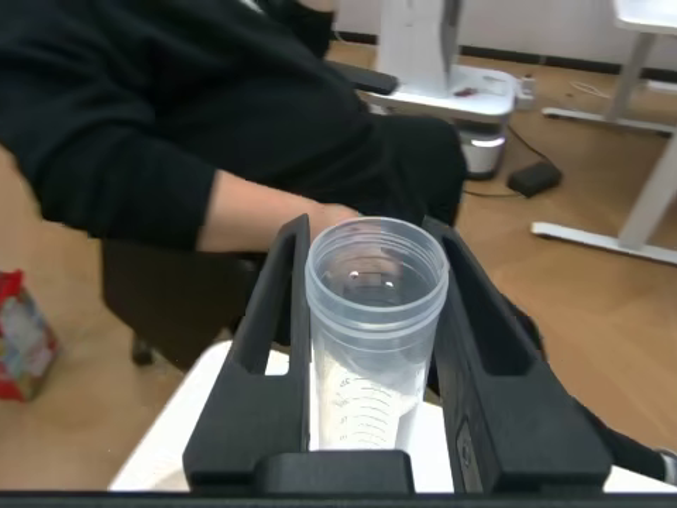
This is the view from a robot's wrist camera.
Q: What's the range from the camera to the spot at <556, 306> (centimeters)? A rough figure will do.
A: about 136 cm
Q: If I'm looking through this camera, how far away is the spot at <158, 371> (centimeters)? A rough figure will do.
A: about 117 cm
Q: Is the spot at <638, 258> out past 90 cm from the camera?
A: yes
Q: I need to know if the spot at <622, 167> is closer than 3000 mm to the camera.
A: yes
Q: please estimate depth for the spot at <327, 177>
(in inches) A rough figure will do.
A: about 24 in
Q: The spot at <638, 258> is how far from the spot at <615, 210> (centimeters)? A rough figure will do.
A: about 26 cm
